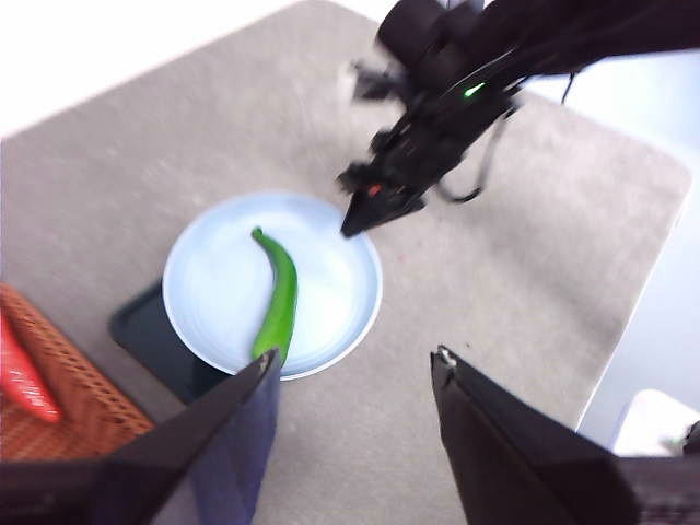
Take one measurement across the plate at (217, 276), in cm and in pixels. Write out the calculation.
Physical size: about 22.2 cm
Edges: (164, 273), (381, 296)
Size in pixels = sqrt((381 - 164)^2 + (296 - 273)^2) = 218 px
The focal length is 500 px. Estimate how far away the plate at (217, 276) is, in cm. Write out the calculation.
Distance = focal length * physical size / size in pixels = 500 * 22.2 / 218 = 50.9 cm
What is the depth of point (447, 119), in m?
0.41
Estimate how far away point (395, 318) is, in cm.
54.8
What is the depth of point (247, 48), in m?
0.88
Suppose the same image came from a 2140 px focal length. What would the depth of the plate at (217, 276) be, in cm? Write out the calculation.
Distance = focal length * physical size / size in pixels = 2140 * 22.2 / 218 = 217.9 cm
